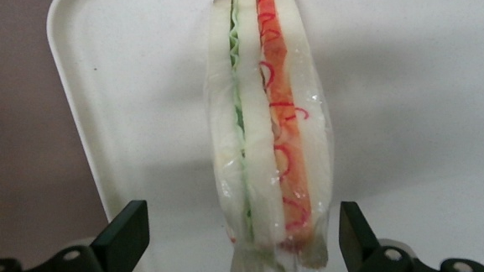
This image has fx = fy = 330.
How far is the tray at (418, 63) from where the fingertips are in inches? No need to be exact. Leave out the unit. 5
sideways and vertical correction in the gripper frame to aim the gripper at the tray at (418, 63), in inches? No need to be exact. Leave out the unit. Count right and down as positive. [4, -3]
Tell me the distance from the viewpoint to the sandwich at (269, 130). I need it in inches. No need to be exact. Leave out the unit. 5
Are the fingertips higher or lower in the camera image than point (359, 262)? higher
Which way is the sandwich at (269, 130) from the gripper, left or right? right
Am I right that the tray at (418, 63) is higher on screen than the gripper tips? yes
